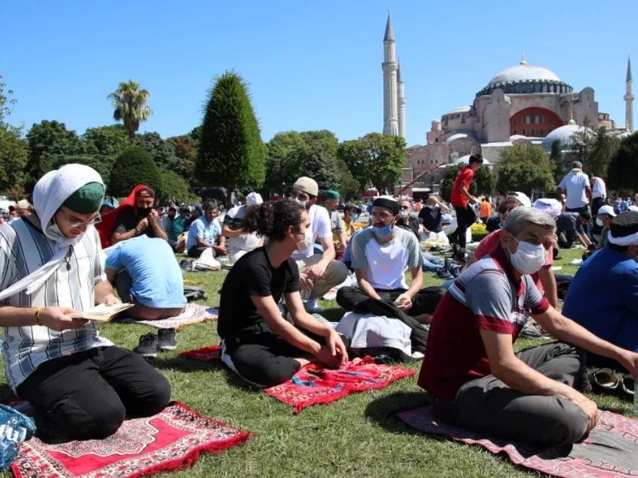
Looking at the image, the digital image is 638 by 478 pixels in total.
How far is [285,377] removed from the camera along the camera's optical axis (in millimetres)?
4344

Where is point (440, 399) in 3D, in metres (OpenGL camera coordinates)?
(0.72, -0.95, -3.61)

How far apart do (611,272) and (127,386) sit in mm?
3270

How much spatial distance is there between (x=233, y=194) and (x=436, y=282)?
26.0 m

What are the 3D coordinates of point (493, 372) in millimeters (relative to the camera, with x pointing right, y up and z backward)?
(924, -707, -3214)

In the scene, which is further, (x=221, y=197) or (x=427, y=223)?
(x=221, y=197)

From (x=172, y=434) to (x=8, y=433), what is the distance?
817mm

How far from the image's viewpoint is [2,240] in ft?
11.0

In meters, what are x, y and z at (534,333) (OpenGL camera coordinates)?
(2.11, -0.92, -5.92)

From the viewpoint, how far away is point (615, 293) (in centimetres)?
422

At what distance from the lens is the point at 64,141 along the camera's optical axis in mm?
60482

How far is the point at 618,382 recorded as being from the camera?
13.6ft

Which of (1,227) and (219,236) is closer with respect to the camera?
(1,227)

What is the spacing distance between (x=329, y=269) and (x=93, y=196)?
4.28m

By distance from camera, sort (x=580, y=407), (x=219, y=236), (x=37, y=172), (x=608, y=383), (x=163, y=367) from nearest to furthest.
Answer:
(x=580, y=407)
(x=608, y=383)
(x=163, y=367)
(x=219, y=236)
(x=37, y=172)

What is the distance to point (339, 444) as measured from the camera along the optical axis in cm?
341

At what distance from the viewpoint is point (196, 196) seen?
59.4m

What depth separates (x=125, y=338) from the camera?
6.02 meters

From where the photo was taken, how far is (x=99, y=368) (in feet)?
12.1

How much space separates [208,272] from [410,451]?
8.16 m

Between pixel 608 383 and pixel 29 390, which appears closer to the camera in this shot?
pixel 29 390

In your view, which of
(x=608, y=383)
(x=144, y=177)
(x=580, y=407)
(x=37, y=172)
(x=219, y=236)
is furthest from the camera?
(x=37, y=172)

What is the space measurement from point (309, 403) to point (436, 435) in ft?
2.95
